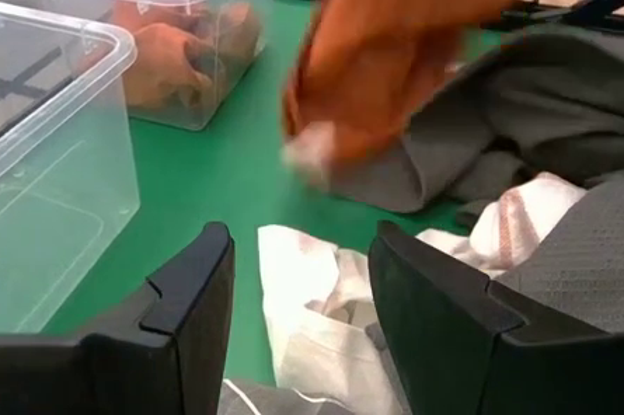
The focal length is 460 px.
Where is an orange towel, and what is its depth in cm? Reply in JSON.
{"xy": [408, 37], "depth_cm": 32.4}
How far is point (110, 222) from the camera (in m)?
0.36
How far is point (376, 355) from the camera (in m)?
0.21
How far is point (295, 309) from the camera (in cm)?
27.9
